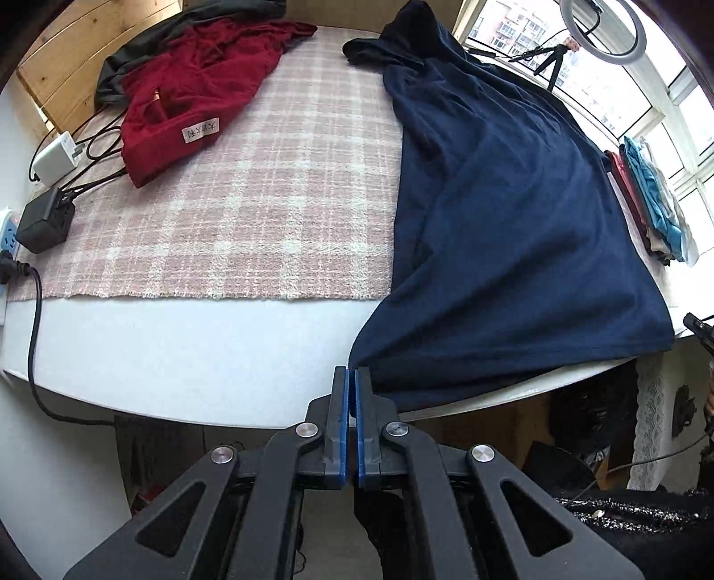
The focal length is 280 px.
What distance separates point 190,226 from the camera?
161 mm

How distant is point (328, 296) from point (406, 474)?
0.119 meters

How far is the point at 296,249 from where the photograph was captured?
0.170 metres

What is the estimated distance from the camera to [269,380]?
146 mm

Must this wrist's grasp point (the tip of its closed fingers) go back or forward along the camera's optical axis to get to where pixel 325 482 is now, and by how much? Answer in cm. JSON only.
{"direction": "back", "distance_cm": 6.8}

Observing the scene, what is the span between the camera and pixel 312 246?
17.3cm

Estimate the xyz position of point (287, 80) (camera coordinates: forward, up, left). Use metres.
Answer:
(0.224, 0.246, 0.073)

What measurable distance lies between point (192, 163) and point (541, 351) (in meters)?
0.312

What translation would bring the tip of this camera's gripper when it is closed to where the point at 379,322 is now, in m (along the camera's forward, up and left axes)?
(0.026, 0.023, -0.016)

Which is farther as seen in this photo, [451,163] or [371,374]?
[451,163]

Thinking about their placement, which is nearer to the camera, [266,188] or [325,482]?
[325,482]

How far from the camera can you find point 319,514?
734 mm

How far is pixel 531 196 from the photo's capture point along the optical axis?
221 millimetres

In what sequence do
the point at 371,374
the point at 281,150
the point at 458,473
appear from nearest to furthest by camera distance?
the point at 458,473 → the point at 371,374 → the point at 281,150

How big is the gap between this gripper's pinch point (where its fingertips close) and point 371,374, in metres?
0.017

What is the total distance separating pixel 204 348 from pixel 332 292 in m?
0.085

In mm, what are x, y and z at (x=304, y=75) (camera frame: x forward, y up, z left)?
(232, 261, 56)

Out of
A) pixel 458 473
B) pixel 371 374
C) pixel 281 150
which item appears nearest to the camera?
pixel 458 473

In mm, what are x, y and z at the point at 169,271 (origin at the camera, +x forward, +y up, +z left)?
(150, 20, 120)

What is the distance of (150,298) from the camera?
0.143 meters

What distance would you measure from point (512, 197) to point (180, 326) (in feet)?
0.941

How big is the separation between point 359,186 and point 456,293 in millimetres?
106

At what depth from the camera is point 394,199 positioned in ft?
0.647

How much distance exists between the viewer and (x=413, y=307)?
16.1 centimetres

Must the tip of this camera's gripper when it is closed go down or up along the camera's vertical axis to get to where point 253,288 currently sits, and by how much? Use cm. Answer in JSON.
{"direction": "up", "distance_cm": 4.3}
